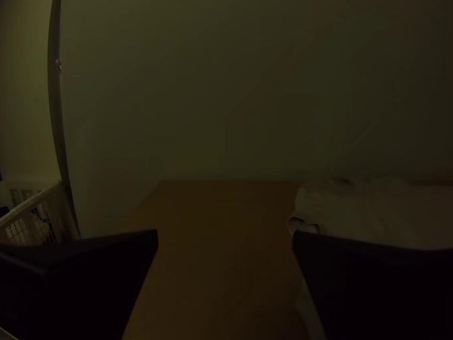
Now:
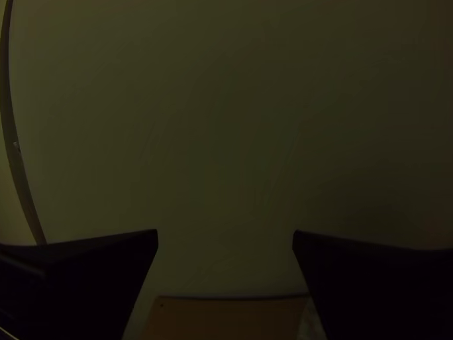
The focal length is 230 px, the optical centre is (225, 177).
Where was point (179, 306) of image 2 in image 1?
[180, 183]
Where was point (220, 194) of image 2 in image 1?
[224, 68]
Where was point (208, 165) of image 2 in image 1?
[216, 46]
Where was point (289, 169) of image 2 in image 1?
[277, 52]
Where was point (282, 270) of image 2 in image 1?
[277, 146]
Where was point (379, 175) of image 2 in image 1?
[355, 68]
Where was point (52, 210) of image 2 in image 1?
[79, 100]
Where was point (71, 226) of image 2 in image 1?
[93, 111]
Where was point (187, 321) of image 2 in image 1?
[186, 190]
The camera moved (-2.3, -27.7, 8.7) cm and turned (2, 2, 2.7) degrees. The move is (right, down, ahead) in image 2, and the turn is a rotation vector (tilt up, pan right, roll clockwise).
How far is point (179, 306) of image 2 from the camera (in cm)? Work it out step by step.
In image 1: (180, 183)
Lens distortion: too large to triangulate
Depth by eye ~ 49.1 cm
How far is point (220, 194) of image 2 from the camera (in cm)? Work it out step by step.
In image 1: (224, 68)
Lens distortion: too large to triangulate
Depth by eye ~ 43.1 cm
